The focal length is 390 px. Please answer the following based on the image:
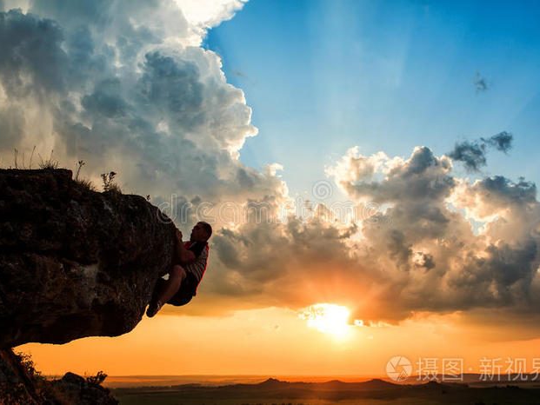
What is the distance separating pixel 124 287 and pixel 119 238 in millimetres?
1615

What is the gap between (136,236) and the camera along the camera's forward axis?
11.4 m

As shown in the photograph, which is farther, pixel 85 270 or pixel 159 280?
pixel 159 280

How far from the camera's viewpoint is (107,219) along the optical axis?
10.8 metres

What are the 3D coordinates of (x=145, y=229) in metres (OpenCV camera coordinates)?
(-3.81, 0.83, 11.73)

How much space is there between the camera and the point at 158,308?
13236mm

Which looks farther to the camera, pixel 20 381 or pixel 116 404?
pixel 116 404

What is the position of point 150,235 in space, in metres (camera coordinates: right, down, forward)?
(-3.70, 1.00, 11.87)

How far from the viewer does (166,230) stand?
1266 centimetres

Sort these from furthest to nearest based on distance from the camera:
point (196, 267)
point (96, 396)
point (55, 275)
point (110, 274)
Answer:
point (96, 396) → point (196, 267) → point (110, 274) → point (55, 275)

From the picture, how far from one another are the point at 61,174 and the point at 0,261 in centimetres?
267

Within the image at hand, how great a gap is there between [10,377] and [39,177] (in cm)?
730

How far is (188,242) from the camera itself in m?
13.8

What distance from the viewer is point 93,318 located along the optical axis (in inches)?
448

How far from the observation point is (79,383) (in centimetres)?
1646

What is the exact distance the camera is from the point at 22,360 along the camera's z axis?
1484cm

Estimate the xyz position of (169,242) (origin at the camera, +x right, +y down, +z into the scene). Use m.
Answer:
(-3.39, 1.31, 12.79)

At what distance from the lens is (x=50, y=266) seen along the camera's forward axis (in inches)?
374

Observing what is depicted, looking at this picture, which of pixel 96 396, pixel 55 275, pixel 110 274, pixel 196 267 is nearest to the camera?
pixel 55 275

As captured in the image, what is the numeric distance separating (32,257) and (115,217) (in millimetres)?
2328

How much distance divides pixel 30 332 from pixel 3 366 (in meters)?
3.61

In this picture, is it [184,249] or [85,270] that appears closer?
[85,270]

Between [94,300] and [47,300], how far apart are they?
4.50ft
